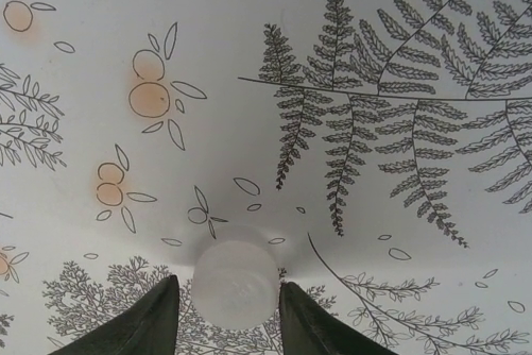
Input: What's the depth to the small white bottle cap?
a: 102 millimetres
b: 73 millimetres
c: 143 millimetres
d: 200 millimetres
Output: c
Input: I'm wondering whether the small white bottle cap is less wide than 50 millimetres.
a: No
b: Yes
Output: b
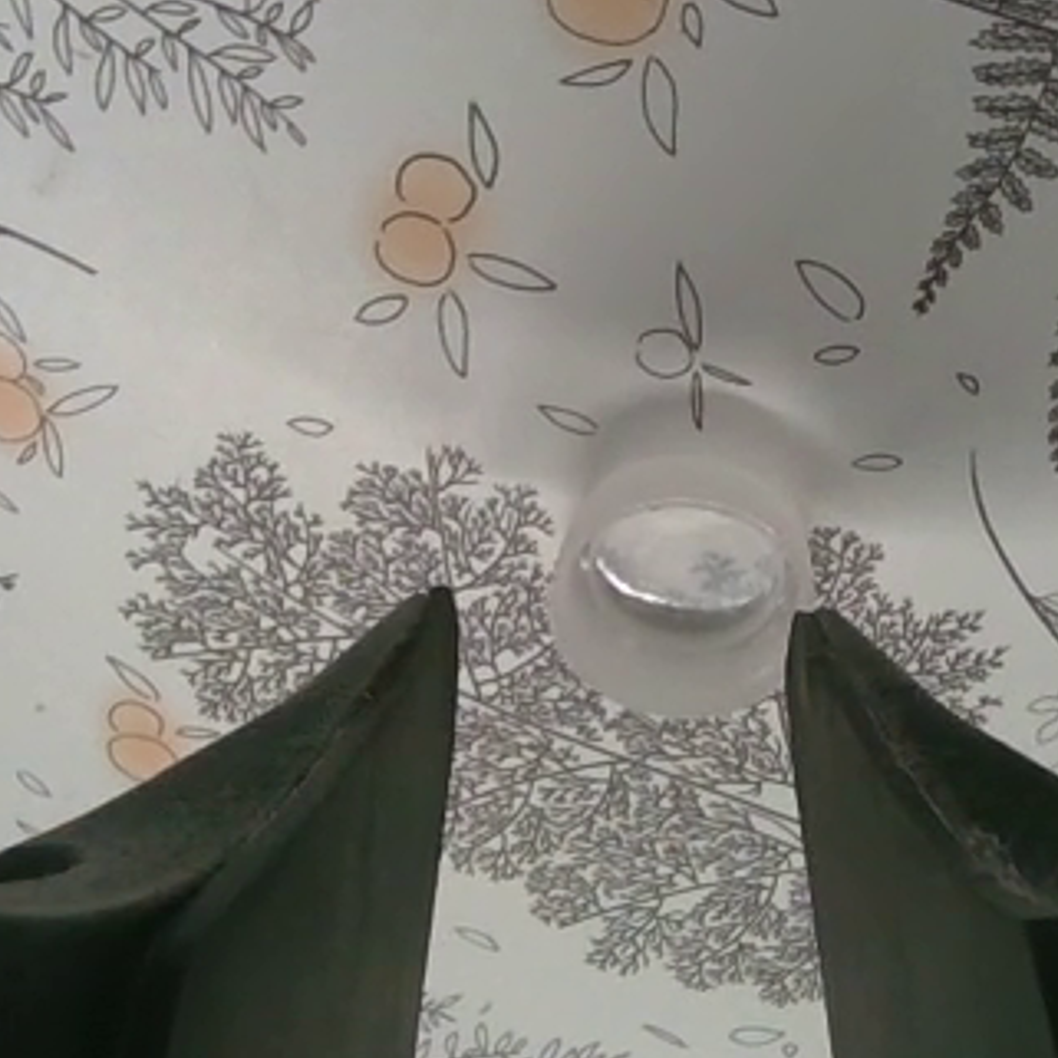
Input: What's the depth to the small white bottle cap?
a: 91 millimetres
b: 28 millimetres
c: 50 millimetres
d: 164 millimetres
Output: d
